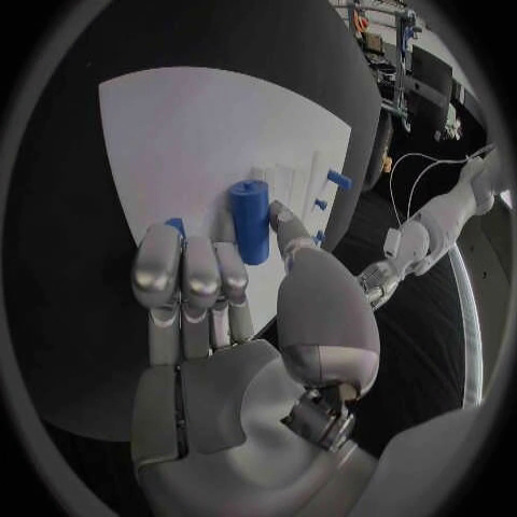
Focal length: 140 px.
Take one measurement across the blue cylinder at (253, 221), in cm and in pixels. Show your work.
Physical size: about 2.9 cm
Edge pixels: (233, 223), (269, 221)
Apparent size = sqrt((269 - 233)^2 + (223 - 221)^2) = 36 px
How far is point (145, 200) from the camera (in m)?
0.07
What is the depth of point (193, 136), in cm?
7.6
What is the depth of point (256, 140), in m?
0.11
